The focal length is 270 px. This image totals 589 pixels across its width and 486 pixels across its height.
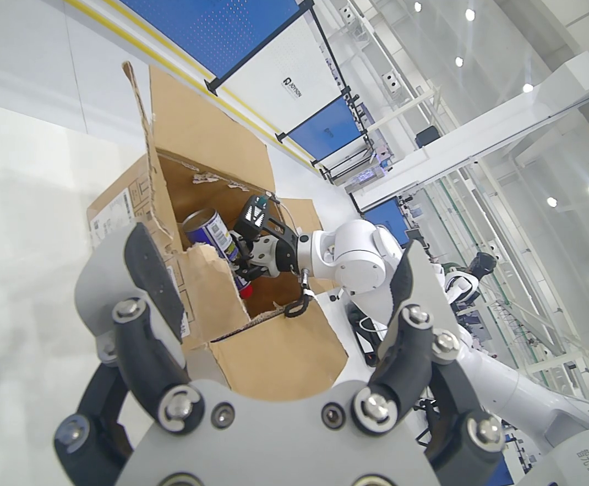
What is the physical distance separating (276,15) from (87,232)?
8.101 feet

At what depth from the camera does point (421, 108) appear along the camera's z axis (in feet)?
22.145

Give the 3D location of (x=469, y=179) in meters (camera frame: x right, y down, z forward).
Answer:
(4.669, -1.691, 7.096)

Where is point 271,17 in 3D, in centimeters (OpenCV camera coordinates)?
(-18.3, -183.8, 199.1)

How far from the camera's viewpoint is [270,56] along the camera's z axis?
2364 mm

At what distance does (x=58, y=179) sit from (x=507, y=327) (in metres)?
9.515

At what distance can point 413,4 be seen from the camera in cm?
636.0

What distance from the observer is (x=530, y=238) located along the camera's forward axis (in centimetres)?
688.5

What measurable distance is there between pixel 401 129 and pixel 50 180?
25.606 ft

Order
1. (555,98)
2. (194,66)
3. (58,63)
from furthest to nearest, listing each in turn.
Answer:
(555,98) > (194,66) > (58,63)

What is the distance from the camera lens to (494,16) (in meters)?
5.562

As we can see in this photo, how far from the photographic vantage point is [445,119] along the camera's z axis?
6494mm

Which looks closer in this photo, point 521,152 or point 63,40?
point 63,40

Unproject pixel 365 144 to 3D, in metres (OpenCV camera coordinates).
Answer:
(1.351, -1.867, 4.972)

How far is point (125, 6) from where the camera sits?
1.546 m

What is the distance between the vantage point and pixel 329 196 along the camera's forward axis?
202.05 inches

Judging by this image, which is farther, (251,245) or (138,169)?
(251,245)

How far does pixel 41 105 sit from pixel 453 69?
840.3cm

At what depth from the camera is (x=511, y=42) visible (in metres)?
5.563

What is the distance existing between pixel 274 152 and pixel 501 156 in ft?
22.987

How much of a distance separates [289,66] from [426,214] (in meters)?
6.467

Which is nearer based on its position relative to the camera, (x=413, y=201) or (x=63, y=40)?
(x=63, y=40)

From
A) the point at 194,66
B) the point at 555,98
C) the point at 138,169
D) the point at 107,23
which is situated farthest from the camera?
the point at 555,98
